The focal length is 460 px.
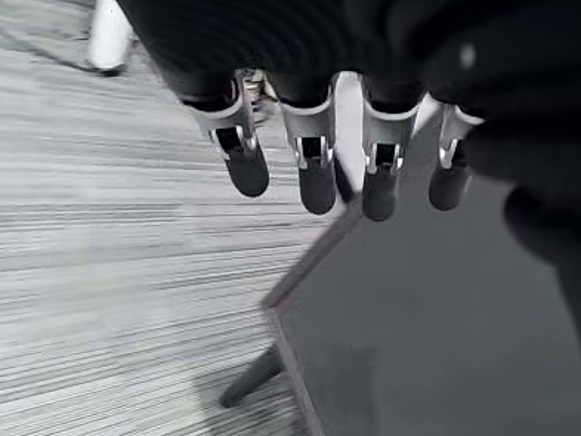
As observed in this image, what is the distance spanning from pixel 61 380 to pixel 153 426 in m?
0.118

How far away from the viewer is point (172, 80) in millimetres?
103

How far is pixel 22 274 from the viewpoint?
63.7cm

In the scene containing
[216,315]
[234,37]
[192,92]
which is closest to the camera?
[234,37]

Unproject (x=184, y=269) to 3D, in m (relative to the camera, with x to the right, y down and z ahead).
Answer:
(-0.163, 0.083, 0.748)

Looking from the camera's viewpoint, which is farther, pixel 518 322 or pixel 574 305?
pixel 518 322

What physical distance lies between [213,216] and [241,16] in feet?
2.548

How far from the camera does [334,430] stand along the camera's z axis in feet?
1.358

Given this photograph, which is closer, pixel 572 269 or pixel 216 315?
pixel 572 269

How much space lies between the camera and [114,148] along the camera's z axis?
0.831 metres

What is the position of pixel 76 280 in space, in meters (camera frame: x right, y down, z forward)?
(-0.281, 0.086, 0.661)

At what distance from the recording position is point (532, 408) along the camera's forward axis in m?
0.264

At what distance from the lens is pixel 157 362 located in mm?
638

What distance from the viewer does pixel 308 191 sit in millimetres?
179

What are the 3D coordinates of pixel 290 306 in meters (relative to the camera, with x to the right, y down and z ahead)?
(0.000, 0.091, 0.467)

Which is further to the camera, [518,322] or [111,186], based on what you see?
[111,186]

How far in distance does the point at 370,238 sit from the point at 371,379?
0.120 metres

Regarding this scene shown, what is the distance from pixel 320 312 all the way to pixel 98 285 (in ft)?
1.226

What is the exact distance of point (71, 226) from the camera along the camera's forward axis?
2.329 ft

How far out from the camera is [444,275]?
318 millimetres

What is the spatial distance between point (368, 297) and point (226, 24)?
1.061 feet

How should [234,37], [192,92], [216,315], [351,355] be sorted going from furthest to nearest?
[216,315], [351,355], [192,92], [234,37]

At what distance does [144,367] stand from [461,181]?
1.881ft
